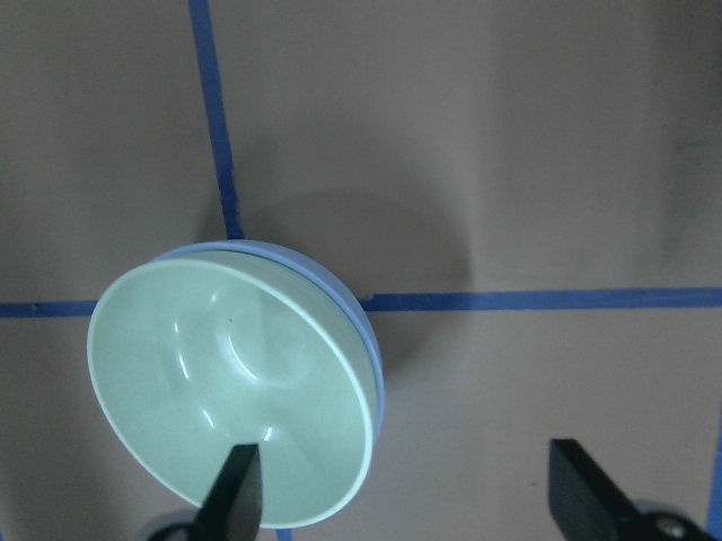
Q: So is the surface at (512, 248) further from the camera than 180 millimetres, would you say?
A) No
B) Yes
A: B
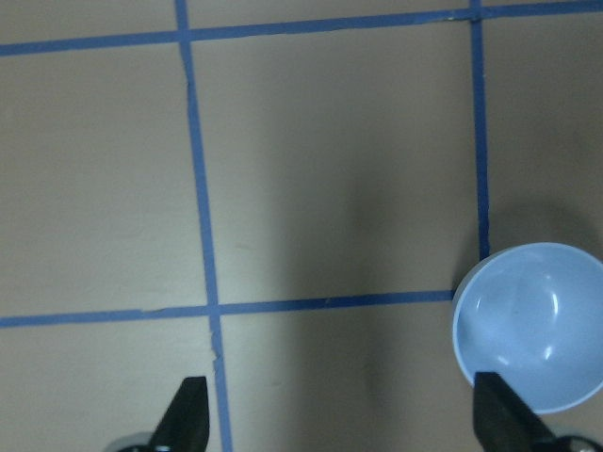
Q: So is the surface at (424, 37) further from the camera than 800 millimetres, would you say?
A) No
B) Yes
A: A
